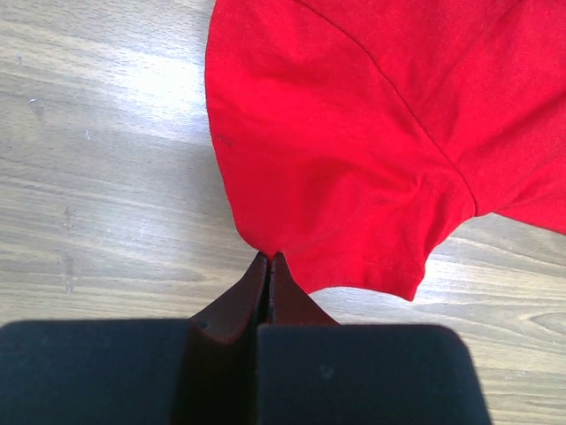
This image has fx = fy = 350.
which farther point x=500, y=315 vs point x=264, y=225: point x=500, y=315
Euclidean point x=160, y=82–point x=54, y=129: 6 centimeters
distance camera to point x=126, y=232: 20 centimeters
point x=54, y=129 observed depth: 19 centimeters
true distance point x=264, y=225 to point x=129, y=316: 11 centimeters
